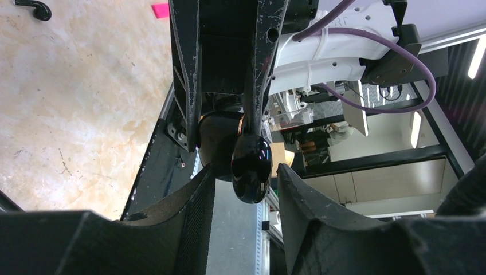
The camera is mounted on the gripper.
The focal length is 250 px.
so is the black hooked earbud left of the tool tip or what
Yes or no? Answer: yes
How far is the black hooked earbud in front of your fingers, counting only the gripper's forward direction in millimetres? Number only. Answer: 194
